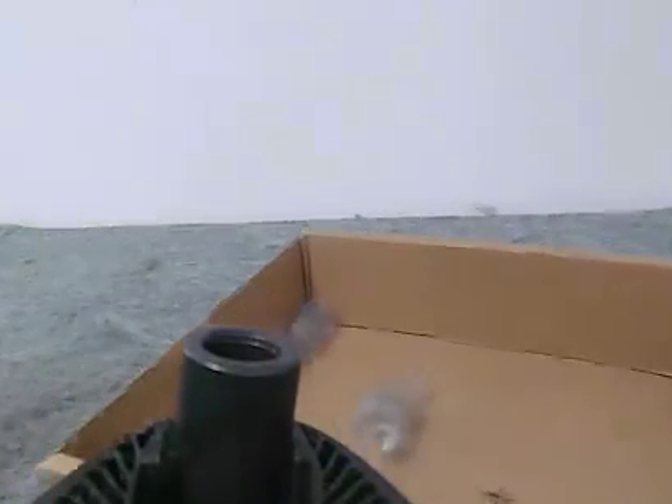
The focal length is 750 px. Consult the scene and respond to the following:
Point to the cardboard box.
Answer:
(526, 294)

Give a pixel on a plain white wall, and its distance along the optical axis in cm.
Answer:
[229,38], 34.6 cm

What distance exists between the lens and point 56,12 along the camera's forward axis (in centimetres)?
34.8

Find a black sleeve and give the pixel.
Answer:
[233,384]

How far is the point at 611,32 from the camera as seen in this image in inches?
13.16

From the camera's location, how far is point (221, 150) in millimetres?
373

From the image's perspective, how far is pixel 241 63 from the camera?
0.35m

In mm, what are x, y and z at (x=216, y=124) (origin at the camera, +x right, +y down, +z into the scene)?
(-59, -63, 367)

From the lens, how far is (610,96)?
0.35 metres

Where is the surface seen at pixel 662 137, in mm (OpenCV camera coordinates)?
(146, -51, 356)

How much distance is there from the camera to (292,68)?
1.147 feet

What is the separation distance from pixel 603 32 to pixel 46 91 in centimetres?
26.1

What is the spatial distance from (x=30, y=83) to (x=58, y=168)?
0.05m

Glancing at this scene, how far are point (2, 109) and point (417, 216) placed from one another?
0.725ft

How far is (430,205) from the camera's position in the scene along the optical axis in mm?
376

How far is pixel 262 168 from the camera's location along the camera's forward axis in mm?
375

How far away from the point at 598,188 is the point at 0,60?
297mm
